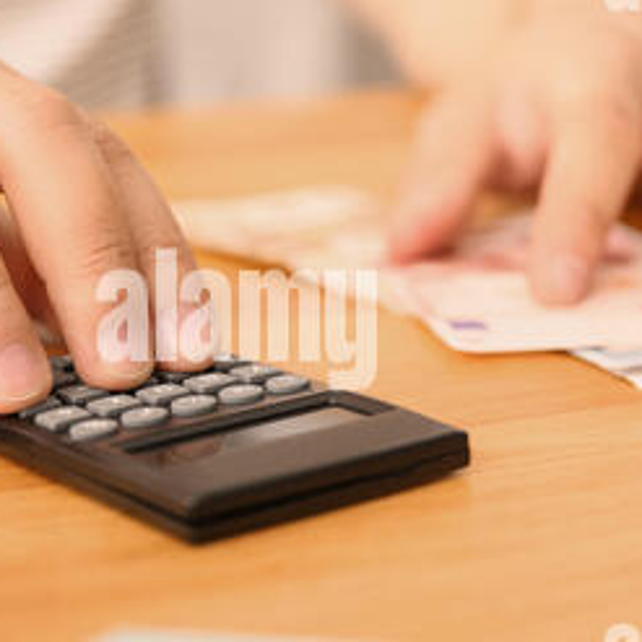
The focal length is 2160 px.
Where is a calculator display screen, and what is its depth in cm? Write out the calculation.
Position in the image: (248, 435)
Edges: (136, 456), (359, 414)
Size in the image = √((359 − 136)² + (456 − 414)²) = 227 px
Actual size ≈ 4.5 cm
Distance = focal length × actual size ÷ size in the image = 2160 × 4.5 ÷ 227 = 42.8 cm
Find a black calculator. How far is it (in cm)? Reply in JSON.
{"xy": [214, 445], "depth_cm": 42.8}
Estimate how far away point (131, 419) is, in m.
0.437
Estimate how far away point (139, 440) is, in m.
0.430
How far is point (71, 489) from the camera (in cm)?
43.0
